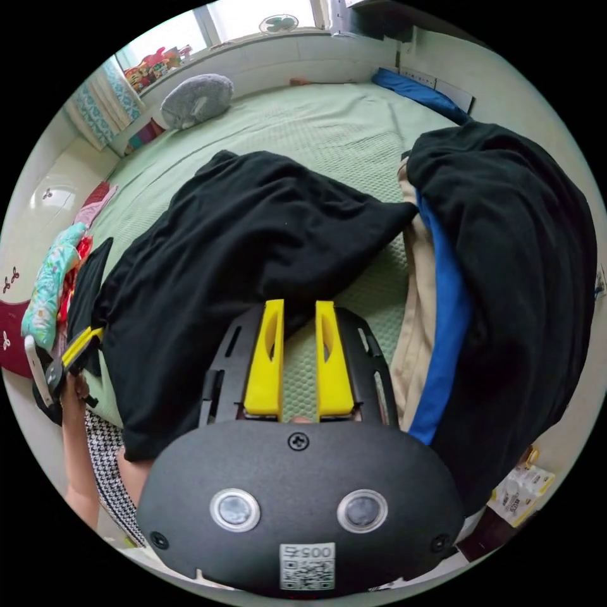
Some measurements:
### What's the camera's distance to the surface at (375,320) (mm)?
I'd say 165 millimeters.

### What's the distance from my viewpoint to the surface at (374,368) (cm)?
Looks like 7.3 centimeters.

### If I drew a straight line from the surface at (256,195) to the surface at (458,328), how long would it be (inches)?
Just about 8.6 inches.

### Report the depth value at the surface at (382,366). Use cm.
7.4 centimeters.

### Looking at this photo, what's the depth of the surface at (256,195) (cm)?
Roughly 17.2 centimeters from the viewpoint.

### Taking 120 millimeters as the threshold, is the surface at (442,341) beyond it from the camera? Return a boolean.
false

